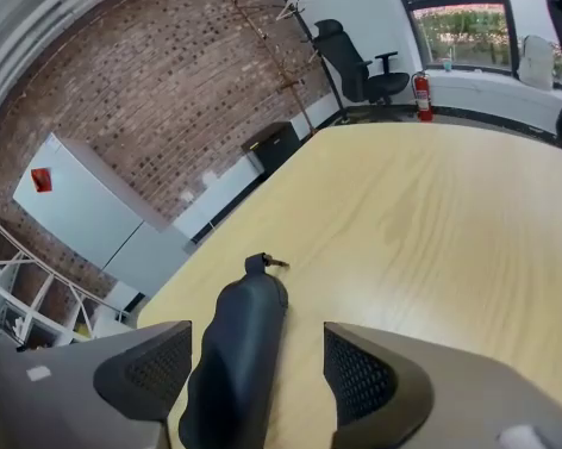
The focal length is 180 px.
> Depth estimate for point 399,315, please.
12.3 cm.
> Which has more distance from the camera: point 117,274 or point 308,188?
Point 117,274.
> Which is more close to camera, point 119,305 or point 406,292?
Point 406,292.
